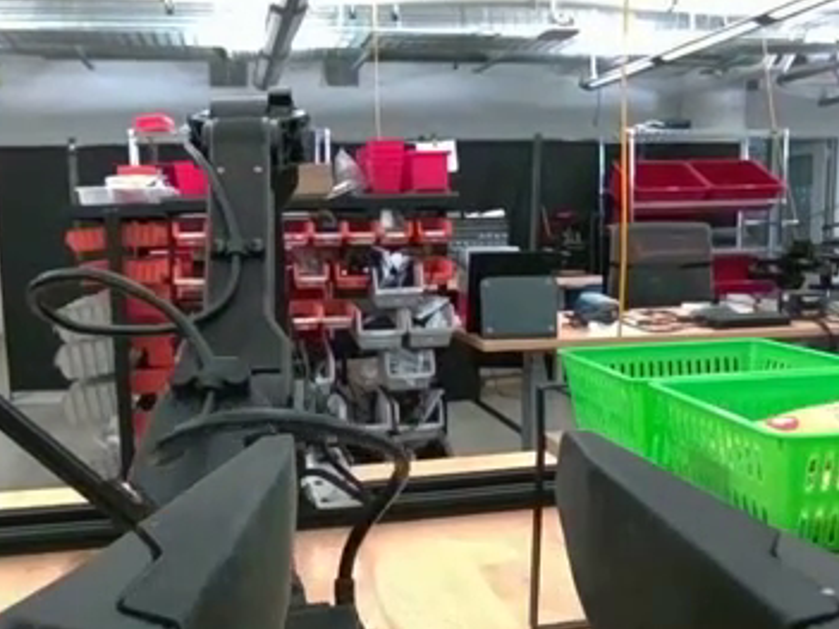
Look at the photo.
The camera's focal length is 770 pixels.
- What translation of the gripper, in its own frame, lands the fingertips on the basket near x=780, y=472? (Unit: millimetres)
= 165 right, 111 down, 181 forward
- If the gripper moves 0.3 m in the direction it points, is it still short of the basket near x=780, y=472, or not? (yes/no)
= No.
